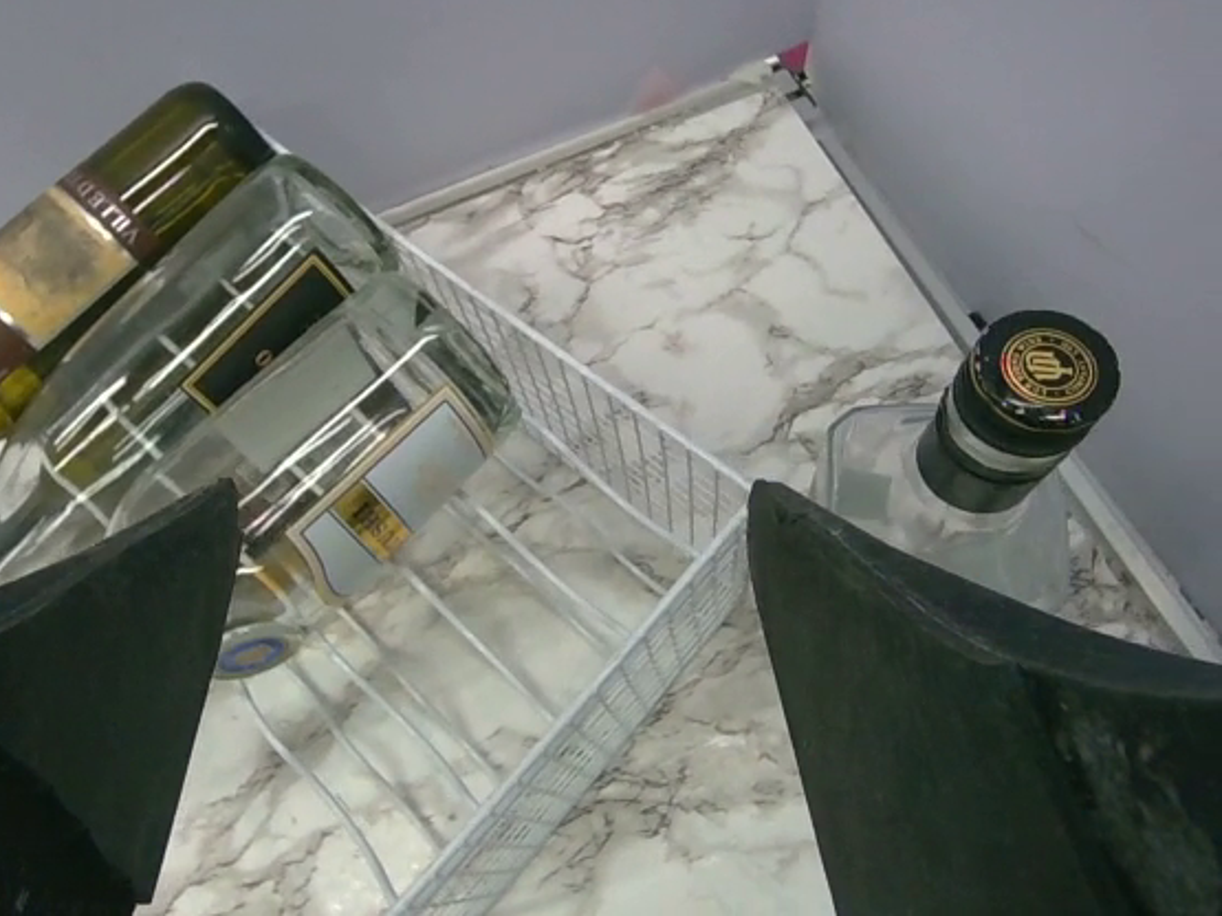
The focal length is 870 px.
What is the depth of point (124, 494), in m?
0.355
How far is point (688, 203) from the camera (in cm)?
55.7
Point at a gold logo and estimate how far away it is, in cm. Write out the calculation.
Location: (1049, 366)
Edges: (1002, 367), (1095, 367)
Size in pixels = 1095 - 1002 = 93 px
Actual size ≈ 1.8 cm
Distance from the camera = focal length × actual size / size in pixels = 870 × 1.8 / 93 = 16.8 cm
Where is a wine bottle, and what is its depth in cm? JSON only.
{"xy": [289, 245], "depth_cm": 36.4}
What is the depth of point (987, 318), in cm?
52.5
